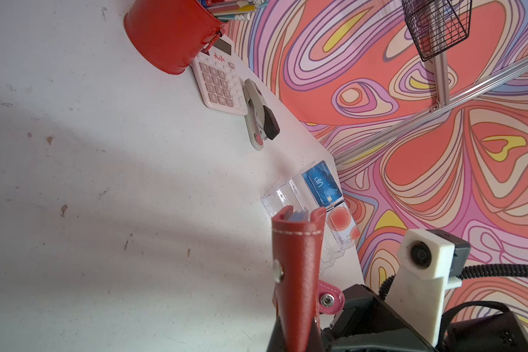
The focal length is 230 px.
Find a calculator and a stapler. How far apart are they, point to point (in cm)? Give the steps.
Calculator: at (214, 68), depth ≈ 42.5 cm
Stapler: at (260, 118), depth ≈ 48.5 cm
Gap in the image plane ≈ 10.1 cm
Depth gap = 48.5 - 42.5 = 6.0 cm
Distance = √(gap in the image plane² + depth gap²) = √(10.1² + 6.0²) = 11.7 cm
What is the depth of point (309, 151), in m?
0.774
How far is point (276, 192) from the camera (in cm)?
45.3
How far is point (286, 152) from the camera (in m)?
0.618
